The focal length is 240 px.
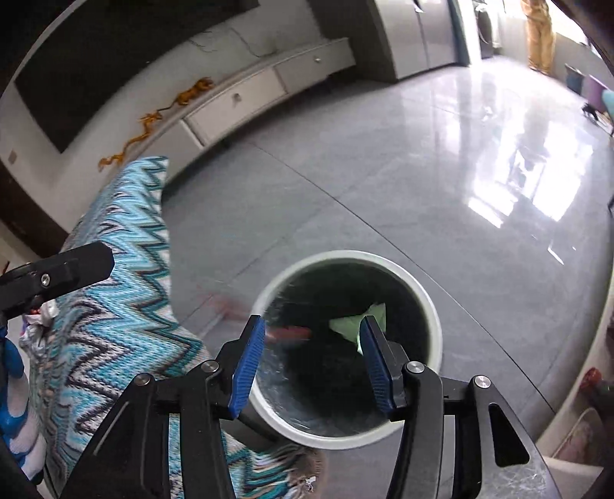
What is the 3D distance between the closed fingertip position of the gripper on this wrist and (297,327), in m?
0.244

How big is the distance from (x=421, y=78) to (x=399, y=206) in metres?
1.285

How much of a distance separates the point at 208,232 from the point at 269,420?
2.676ft

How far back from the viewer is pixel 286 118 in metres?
1.239

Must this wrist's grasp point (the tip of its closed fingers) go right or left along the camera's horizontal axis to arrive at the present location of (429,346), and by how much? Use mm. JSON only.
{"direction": "right", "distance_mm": 122}

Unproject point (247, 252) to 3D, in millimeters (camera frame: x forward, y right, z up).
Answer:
(747, -210, 28)

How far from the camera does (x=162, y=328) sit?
0.190 m

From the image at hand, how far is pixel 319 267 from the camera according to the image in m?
0.321

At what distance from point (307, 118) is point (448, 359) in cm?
127.9

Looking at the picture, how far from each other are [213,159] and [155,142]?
39.7 centimetres

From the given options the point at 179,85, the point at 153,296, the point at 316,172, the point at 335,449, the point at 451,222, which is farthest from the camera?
the point at 179,85

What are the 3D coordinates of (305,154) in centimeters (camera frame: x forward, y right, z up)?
(94.5, -3.0, 45.7)

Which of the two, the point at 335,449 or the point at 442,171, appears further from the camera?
the point at 442,171

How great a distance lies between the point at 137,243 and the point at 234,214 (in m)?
0.688

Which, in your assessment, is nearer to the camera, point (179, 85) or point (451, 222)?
point (451, 222)

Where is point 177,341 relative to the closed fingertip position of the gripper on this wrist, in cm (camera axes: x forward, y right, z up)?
(5.6, -12.6, -3.8)

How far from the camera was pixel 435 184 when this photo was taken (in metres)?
0.648

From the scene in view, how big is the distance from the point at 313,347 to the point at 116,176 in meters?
0.499

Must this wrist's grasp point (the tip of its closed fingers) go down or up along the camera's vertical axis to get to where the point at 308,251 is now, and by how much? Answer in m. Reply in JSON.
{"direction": "up", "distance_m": 0.064}

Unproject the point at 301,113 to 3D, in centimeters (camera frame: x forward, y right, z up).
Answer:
(121.8, -6.2, 88.8)

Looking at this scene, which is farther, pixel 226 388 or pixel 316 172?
pixel 316 172

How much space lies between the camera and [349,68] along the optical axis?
4.241ft

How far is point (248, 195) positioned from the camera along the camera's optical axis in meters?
0.924

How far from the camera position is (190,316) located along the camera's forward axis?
692 millimetres

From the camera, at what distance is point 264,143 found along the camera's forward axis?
1.139 meters

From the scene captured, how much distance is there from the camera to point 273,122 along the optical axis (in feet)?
4.153

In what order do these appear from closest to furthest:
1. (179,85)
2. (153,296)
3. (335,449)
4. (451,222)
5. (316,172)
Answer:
(335,449)
(153,296)
(451,222)
(316,172)
(179,85)
